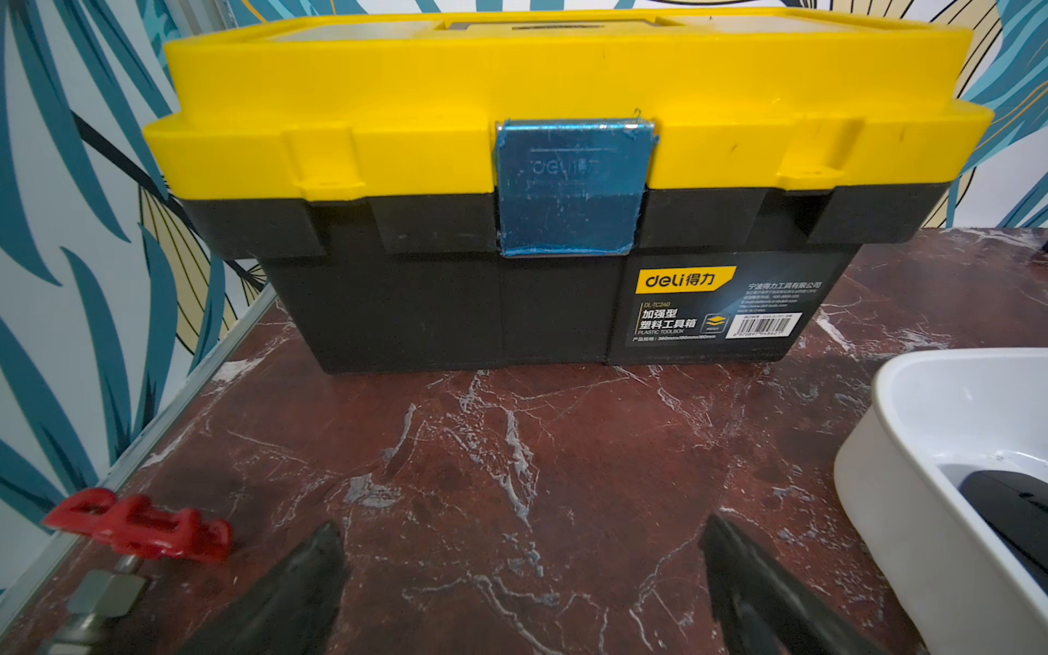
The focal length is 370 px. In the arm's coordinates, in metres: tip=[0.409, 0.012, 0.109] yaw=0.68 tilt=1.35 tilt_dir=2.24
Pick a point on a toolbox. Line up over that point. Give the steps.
Toolbox: pixel (617, 187)
Where the gripper would land: (519, 638)
Gap right in the image ≈ 0.041 m
Gap up in the image ≈ 0.116 m
Image right, in the arm's axes = (cos(yaw), sin(yaw)) = (cos(0.68), sin(0.68)) = (0.778, 0.629)
Image up, in the arm's axes = (-sin(yaw), cos(yaw)) = (-0.629, 0.778)
Move = gap right * image right + gap up * image up = 0.041 * (0.778, 0.629) + 0.116 * (-0.629, 0.778) = (-0.041, 0.116) m
Goal = tip + move = (0.409, 0.012) + (-0.041, 0.116) = (0.368, 0.128) m
Length of the move = sqrt((-0.041)^2 + 0.116^2) = 0.123 m
Lined up before the move (within 0.02 m)? 0.123 >= 0.02, so no
